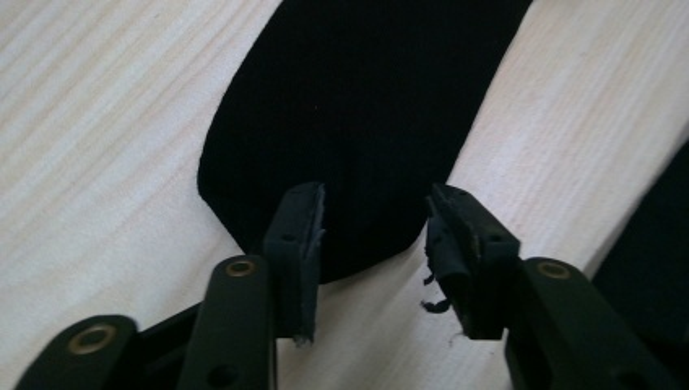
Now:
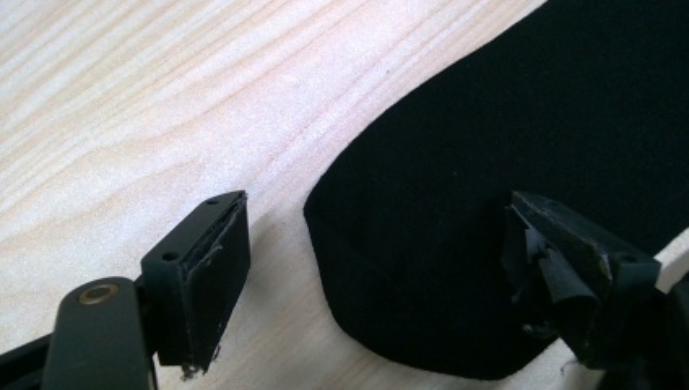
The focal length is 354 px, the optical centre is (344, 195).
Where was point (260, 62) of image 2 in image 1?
[170, 158]
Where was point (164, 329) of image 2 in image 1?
on the gripper
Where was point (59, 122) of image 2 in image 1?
out of view
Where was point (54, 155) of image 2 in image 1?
out of view
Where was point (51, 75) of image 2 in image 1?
out of view
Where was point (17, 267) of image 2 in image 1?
out of view
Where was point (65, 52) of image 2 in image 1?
out of view
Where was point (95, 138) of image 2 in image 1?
out of view
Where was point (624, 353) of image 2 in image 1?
on the gripper
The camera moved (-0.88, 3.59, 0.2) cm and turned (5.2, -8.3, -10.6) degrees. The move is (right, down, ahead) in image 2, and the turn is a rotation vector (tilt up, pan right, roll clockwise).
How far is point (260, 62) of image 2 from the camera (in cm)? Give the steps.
Match in image 1: (170, 158)
Lens distortion: small
Corrected for the turn = (170, 158) rotated by (-5.2, 8.3, 10.6) degrees = (237, 167)
Disparity in y = 167 - 62 = 105 px
Pixels from centre = 167 - 195 = -28 px
Depth = (focal length × move down - pixels from centre × move ahead) / disparity = (354 × 3.59 - (-28) × 0.2) / 105 = (1270.86 - (-5.6)) / 105 = 1276.46 / 105 = 12.2 cm
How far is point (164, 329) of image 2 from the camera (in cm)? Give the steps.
Match in image 1: it moves with the camera, so can't triangulate
Depth by eye ≈ 6.5 cm
